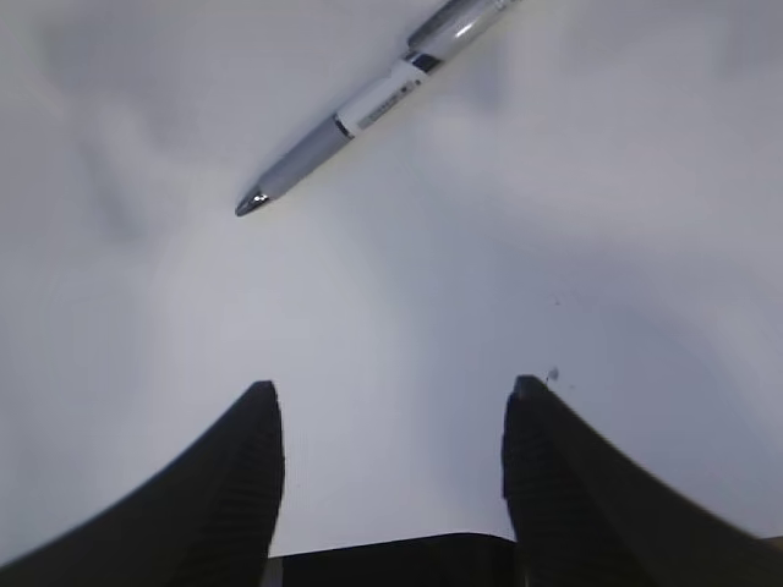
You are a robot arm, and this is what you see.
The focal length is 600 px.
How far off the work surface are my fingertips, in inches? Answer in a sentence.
The tips are 4.7 inches up.
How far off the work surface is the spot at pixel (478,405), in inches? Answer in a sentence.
It's 0.0 inches up.
